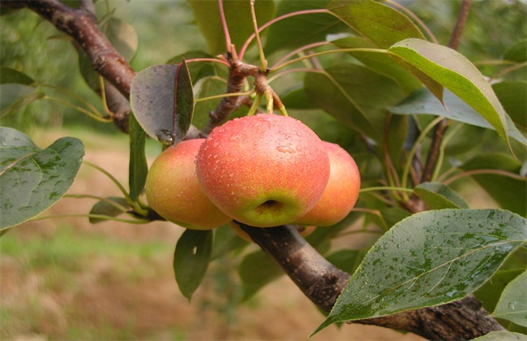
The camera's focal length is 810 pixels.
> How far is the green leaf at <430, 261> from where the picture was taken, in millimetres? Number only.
360
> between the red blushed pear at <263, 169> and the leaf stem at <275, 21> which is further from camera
leaf stem
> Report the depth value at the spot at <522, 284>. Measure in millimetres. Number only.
374
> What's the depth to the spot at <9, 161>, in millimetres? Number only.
409
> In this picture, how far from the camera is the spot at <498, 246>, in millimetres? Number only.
368
